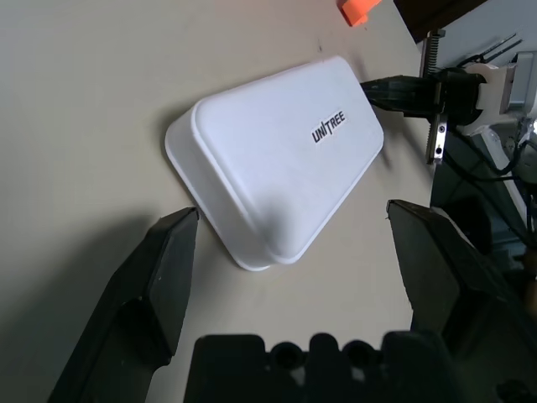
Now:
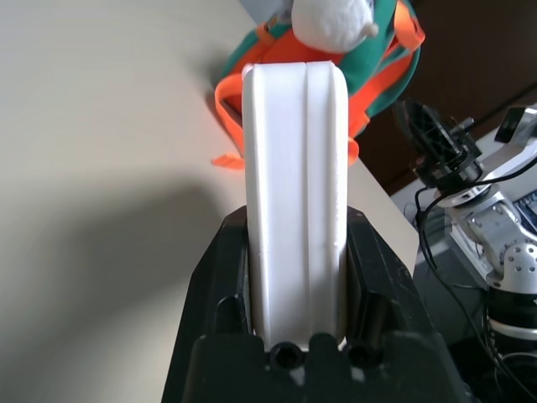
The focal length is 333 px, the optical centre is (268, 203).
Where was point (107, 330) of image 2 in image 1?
[54, 264]
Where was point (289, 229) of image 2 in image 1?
moved
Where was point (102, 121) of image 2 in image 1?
out of view
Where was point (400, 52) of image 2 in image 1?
out of view
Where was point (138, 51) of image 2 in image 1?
out of view
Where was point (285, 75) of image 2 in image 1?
moved
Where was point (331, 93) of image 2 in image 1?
moved
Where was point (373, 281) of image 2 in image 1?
on the gripper
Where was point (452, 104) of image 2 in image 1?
out of view
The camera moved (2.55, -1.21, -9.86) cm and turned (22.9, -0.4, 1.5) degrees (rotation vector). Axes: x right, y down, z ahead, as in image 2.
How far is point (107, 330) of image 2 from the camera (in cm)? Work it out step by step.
Match in image 1: (54, 264)
Lens distortion: small
Corrected for the turn = (54, 264) rotated by (-22.9, 0.4, -1.5) degrees = (23, 428)
Parallax in y = 428 - 330 = 98 px
Pixels from centre = 428 - 203 = 225 px
Depth = (focal length * move down - pixels from centre * move ahead) / parallax = (333 * (-1.21) - 225 * (-9.86)) / 98 = (-402.93 - (-2218.5)) / 98 = 1815.57 / 98 = 18.5 cm
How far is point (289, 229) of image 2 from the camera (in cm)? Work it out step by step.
Match in image 1: it moved, so can't triangulate
Depth: about 9.3 cm
